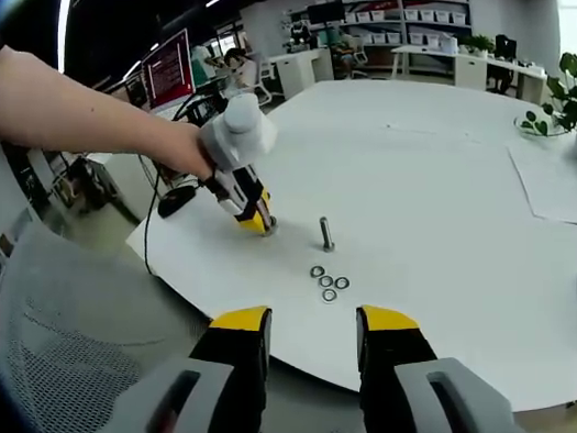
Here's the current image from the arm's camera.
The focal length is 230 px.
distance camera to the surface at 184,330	287 millimetres
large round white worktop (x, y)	454,208
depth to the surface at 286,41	4310 millimetres
